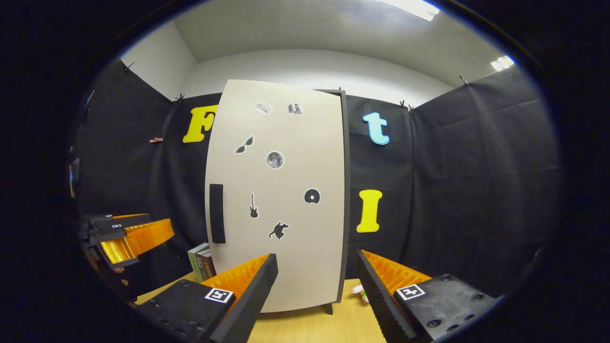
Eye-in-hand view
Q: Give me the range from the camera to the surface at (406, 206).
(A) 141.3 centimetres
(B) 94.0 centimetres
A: (B) 94.0 centimetres
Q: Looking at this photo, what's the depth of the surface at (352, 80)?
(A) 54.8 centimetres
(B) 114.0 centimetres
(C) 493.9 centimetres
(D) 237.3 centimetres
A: (B) 114.0 centimetres
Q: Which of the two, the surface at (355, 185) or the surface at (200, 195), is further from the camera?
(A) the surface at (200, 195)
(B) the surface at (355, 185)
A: (B) the surface at (355, 185)
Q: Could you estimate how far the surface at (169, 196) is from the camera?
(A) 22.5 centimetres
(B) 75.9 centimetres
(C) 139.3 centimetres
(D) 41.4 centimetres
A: (B) 75.9 centimetres
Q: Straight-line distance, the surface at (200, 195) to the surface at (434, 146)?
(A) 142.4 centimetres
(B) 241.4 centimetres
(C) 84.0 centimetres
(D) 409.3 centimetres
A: (A) 142.4 centimetres
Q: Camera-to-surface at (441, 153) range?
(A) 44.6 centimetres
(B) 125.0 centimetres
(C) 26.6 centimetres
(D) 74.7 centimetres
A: (D) 74.7 centimetres
